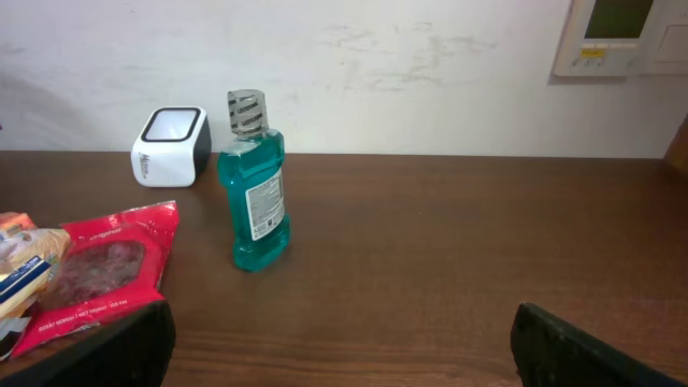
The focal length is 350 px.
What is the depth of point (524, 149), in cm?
62.0
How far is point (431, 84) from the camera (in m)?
0.568
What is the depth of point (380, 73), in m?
0.562
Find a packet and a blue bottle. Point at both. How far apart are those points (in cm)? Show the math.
Packet: pixel (105, 281), depth ≈ 30.3 cm
Blue bottle: pixel (252, 159), depth ≈ 30.1 cm
Gap in the image plane ≈ 16.8 cm
Depth gap = 30.3 - 30.1 = 0.2 cm
Straight-line distance = √(gap in the image plane² + depth gap²) = √(16.8² + 0.2²) = 16.8 cm
